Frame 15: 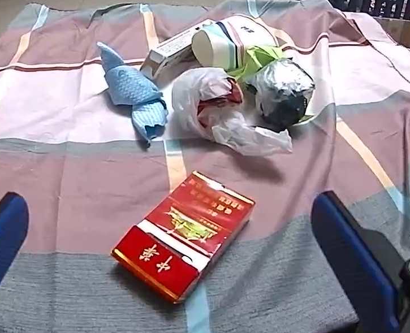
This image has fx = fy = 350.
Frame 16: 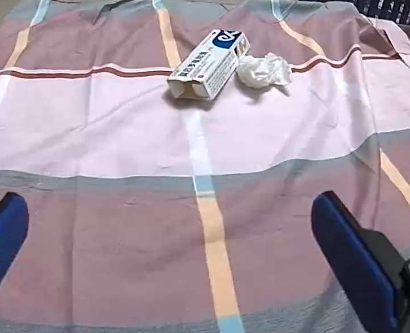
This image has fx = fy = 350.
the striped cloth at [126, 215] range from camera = 250 mm.
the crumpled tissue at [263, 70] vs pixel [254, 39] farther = Pixel [254, 39].
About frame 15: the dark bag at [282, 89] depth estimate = 318 mm.
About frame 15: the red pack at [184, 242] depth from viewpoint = 227 mm.
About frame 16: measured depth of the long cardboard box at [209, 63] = 348 mm.
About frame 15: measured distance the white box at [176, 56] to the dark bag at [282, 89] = 138 mm.
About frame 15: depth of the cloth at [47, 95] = 364 mm.
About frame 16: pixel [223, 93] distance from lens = 359 mm.
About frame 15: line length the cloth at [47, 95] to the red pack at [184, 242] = 252 mm.
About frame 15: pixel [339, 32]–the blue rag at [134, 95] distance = 389 mm.
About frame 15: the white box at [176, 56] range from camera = 386 mm.
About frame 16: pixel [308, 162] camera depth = 306 mm.
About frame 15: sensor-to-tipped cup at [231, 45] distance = 369 mm.
